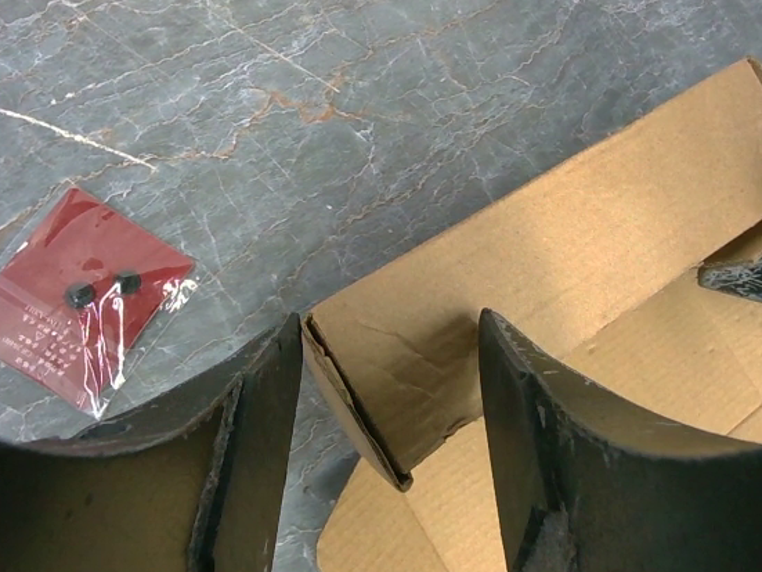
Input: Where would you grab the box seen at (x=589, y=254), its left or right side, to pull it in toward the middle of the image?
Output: left
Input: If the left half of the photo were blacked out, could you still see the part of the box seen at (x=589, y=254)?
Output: yes
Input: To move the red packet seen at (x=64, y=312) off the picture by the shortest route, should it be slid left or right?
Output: left
